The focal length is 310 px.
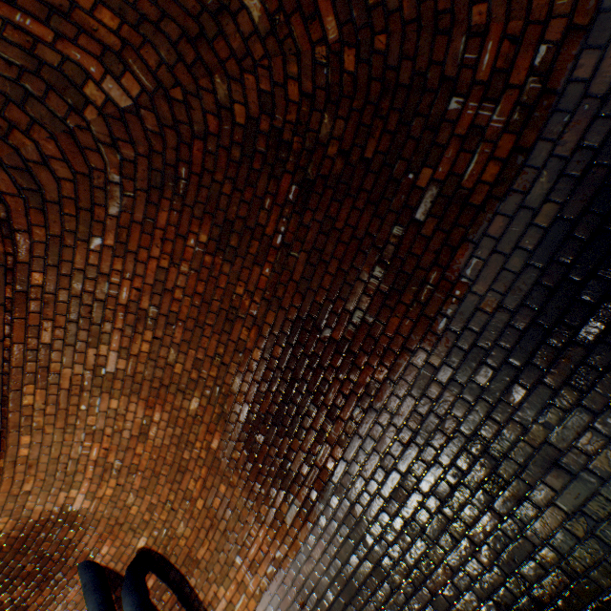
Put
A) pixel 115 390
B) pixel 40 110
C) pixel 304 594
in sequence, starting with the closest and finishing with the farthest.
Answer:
pixel 40 110 → pixel 304 594 → pixel 115 390

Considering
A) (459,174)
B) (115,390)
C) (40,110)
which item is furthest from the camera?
(115,390)

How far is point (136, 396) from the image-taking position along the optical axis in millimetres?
3373

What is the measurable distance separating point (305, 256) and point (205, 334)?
132 centimetres

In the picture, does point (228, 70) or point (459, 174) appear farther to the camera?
point (228, 70)

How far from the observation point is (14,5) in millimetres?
1673

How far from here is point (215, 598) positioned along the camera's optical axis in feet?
12.0

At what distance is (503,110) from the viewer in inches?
68.5

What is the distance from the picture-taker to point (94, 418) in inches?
134

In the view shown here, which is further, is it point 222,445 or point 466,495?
point 222,445

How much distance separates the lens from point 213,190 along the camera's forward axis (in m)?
2.62

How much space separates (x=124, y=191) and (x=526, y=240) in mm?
2922

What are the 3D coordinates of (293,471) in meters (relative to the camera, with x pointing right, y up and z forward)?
(-0.11, -1.59, 2.93)

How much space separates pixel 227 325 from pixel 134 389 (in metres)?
1.36

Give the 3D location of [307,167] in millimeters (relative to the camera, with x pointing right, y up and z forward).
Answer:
(19, 1102, 2441)

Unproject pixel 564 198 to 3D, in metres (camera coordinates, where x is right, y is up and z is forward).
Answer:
(1.37, 0.57, 1.62)

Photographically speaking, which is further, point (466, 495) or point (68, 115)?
point (68, 115)

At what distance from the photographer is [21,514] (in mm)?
3602

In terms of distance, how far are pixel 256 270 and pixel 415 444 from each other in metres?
1.90

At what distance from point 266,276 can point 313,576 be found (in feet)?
9.18

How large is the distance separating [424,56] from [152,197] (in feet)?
7.36

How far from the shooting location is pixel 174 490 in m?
3.79

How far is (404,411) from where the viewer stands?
2.22m
